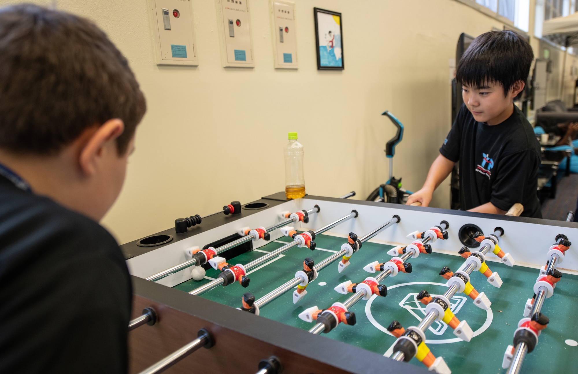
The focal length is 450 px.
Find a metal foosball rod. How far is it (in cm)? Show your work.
Pixel: (235, 243)
Opposite edges: (146, 279), (318, 207)
Size in the image = √((318 - 146)² + (279 - 207)²) = 186 px
Physical size ≈ 47.5 cm
Distance = focal length × physical size / size in the image = 450 × 47.5 / 186 = 114.9 cm
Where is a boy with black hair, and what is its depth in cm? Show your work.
Pixel: (490, 131)
Opposite edges: (483, 211), (497, 32)
Size in the image = √((497 - 483)² + (211 - 32)²) = 180 px
Physical size ≈ 53.3 cm
Distance = focal length × physical size / size in the image = 450 × 53.3 / 180 = 133.2 cm
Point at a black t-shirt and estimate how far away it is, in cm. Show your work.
Pixel: (496, 161)
Opposite edges: (457, 114), (539, 216)
Size in the image = √((539 - 457)² + (216 - 114)²) = 131 px
Physical size ≈ 40.4 cm
Distance = focal length × physical size / size in the image = 450 × 40.4 / 131 = 138.8 cm
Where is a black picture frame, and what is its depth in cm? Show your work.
Pixel: (333, 46)
Opposite edges: (324, 9), (332, 69)
Size in the image = √((332 - 324)² + (69 - 9)²) = 61 px
Physical size ≈ 25.8 cm
Distance = focal length × physical size / size in the image = 450 × 25.8 / 61 = 190.3 cm
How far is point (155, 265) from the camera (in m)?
1.079
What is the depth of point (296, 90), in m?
1.809
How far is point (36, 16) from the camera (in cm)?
56.4
